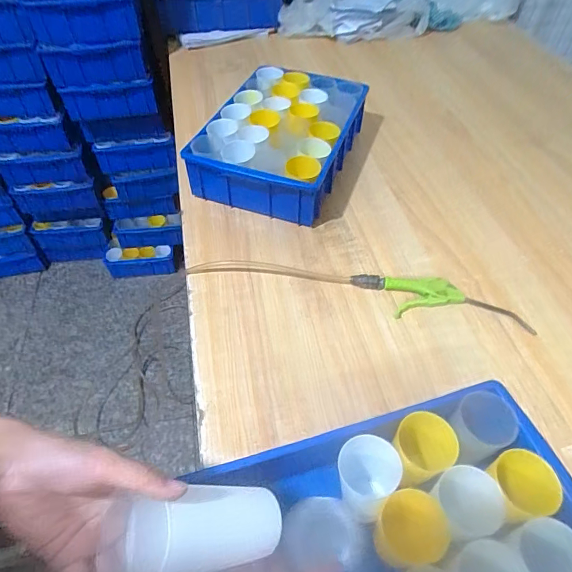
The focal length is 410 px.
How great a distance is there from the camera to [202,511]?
29.5cm

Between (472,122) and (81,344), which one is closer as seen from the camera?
(472,122)

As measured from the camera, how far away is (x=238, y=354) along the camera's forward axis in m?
0.618

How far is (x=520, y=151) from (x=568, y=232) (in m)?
0.268

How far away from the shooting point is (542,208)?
2.657 feet

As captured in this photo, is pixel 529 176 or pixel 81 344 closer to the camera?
pixel 529 176

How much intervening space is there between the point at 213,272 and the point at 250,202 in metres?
0.165

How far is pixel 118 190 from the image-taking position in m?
1.428

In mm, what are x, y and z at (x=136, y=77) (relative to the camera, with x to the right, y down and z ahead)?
(-415, -580, 1138)

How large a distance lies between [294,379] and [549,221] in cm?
58.8

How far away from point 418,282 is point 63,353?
49.98 inches

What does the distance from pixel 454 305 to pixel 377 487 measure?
0.351 metres

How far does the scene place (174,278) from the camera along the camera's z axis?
1.602 metres

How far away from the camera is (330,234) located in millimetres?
771

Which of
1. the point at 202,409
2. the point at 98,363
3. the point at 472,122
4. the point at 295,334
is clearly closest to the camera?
the point at 202,409

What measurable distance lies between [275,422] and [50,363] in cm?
117.2

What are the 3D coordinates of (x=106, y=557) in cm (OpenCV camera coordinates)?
(-12.8, 19.4, 29.2)

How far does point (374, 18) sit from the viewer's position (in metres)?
1.180

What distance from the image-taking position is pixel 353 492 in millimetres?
405

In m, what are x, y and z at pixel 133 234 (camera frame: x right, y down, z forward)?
(-0.573, -0.194, 1.541)

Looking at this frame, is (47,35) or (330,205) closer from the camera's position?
(330,205)

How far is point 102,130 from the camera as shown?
4.136ft

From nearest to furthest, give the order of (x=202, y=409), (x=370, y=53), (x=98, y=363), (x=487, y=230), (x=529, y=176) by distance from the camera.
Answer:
(x=202, y=409), (x=487, y=230), (x=529, y=176), (x=370, y=53), (x=98, y=363)
